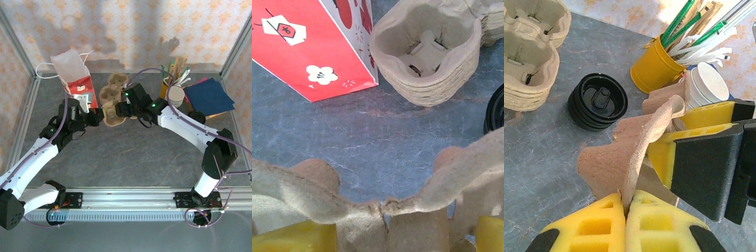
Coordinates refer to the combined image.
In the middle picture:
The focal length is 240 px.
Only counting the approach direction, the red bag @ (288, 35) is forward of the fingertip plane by 7 in.
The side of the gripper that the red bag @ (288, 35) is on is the left.
